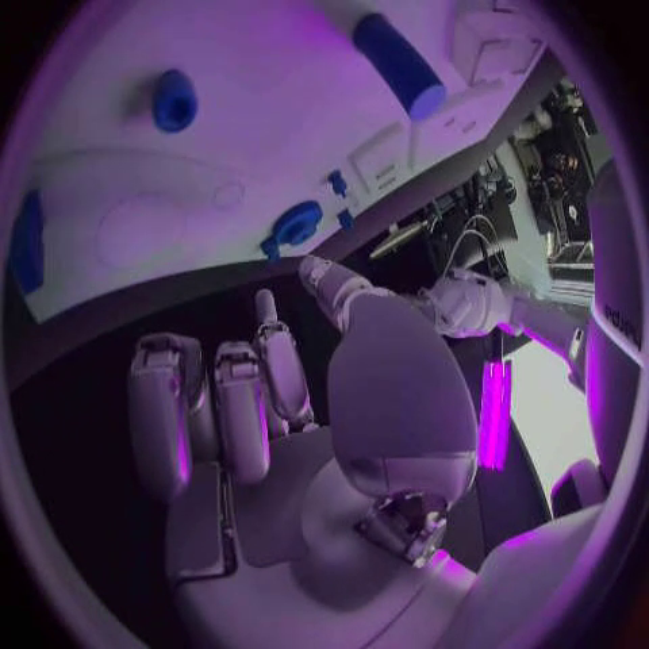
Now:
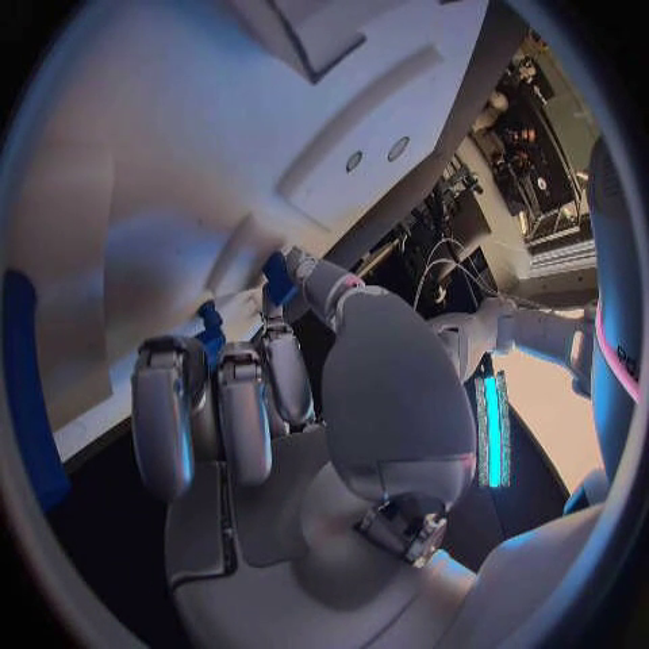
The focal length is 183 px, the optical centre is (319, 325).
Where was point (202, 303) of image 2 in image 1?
[336, 171]
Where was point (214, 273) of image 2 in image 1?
[361, 150]
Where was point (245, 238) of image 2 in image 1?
[388, 138]
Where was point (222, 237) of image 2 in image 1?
[381, 129]
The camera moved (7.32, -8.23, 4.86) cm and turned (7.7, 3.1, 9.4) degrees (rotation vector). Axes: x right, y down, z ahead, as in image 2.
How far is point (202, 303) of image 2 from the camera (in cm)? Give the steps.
Match in image 1: (336, 171)
Lens distortion: too large to triangulate
Depth ≈ 11.3 cm
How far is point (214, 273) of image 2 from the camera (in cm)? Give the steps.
Match in image 1: (361, 150)
Lens distortion: too large to triangulate
Depth ≈ 9.8 cm
